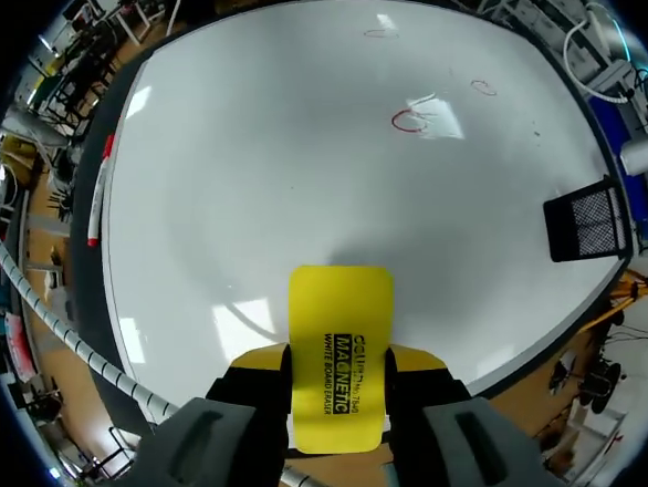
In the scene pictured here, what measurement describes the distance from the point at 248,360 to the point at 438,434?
75 millimetres

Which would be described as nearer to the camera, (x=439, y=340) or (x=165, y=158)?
(x=439, y=340)

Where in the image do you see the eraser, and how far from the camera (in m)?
(340, 345), 0.094 m

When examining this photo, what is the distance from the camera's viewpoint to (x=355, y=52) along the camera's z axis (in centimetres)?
20.3

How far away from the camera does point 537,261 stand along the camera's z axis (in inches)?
6.56

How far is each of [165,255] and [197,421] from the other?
17.4cm

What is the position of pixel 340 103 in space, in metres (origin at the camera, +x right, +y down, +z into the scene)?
(0.013, -0.132, 0.191)

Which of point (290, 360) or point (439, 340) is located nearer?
point (290, 360)

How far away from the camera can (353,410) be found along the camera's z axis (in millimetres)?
88

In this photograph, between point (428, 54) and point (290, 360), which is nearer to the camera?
point (290, 360)

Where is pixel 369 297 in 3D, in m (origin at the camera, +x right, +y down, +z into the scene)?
(0.020, 0.023, 0.097)

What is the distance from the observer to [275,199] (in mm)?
179

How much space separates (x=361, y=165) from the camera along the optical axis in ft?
0.60

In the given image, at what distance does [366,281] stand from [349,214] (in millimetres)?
87

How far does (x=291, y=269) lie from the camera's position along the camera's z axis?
6.77 inches

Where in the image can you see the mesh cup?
(582, 224)

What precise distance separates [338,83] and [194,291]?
236 mm

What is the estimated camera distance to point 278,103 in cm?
19.3

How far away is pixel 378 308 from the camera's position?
9.6 cm
